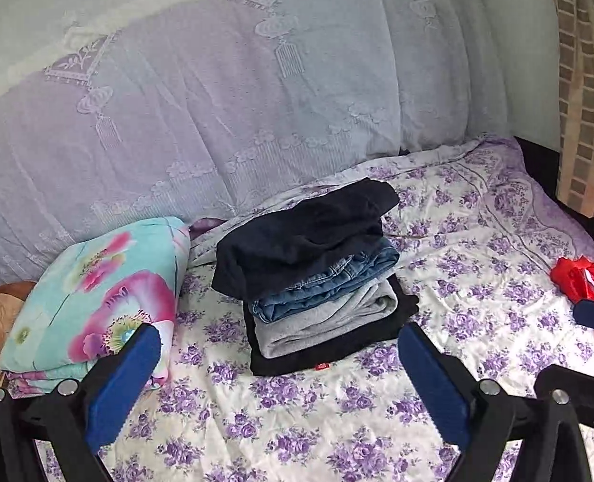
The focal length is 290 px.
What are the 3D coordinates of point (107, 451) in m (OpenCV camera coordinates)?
(-0.281, 0.320, 0.283)

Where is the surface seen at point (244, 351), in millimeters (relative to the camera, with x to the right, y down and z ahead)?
(-87, 184, 457)

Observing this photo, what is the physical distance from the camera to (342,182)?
26.32 inches

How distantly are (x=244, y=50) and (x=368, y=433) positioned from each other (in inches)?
28.91

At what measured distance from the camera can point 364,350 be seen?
423 millimetres

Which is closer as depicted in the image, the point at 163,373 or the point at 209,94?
the point at 163,373

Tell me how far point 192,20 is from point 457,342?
0.814m

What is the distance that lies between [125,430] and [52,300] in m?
0.344

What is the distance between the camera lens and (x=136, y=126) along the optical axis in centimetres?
55.7

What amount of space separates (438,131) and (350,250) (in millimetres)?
532

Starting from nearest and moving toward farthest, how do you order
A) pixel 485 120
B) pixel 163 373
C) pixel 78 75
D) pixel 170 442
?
pixel 170 442 < pixel 163 373 < pixel 78 75 < pixel 485 120

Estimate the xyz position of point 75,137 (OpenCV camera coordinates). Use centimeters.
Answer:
(-51.7, -25.1, 51.0)

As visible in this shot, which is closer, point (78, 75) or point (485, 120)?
point (78, 75)

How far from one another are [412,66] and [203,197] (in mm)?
623

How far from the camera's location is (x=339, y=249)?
0.390m

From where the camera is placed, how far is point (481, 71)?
63.9 centimetres

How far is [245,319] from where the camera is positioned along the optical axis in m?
0.516

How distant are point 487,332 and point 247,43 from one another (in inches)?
28.99

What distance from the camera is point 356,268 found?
16.06 inches

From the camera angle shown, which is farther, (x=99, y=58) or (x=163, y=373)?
(x=99, y=58)

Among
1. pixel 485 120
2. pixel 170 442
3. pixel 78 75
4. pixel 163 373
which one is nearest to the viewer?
pixel 170 442

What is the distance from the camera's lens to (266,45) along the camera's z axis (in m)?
0.538

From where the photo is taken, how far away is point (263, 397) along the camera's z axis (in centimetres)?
38.0
